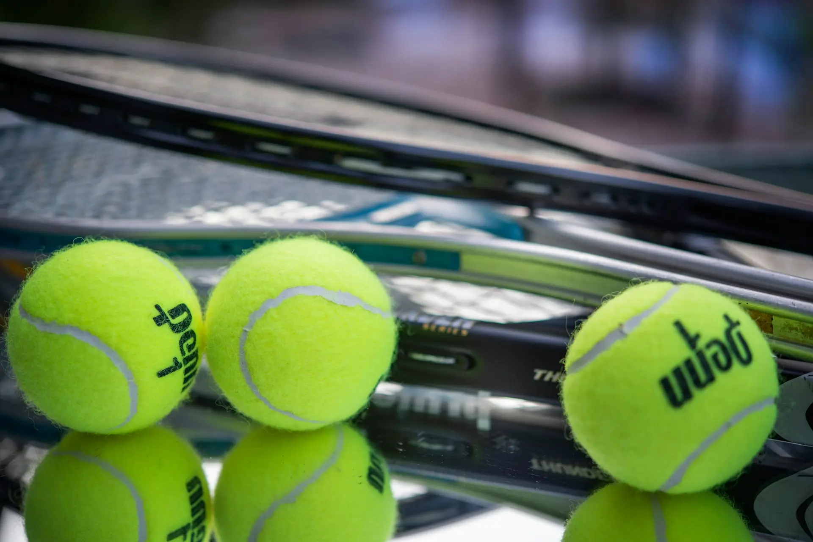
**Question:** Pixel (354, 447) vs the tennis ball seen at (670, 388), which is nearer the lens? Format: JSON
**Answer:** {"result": "tennis ball seen at (670, 388)"}

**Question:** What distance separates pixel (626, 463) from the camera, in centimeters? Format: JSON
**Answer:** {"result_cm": 41.4}

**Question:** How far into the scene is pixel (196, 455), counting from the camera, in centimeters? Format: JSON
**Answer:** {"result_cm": 46.8}

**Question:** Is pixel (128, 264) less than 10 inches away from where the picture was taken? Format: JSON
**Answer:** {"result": false}

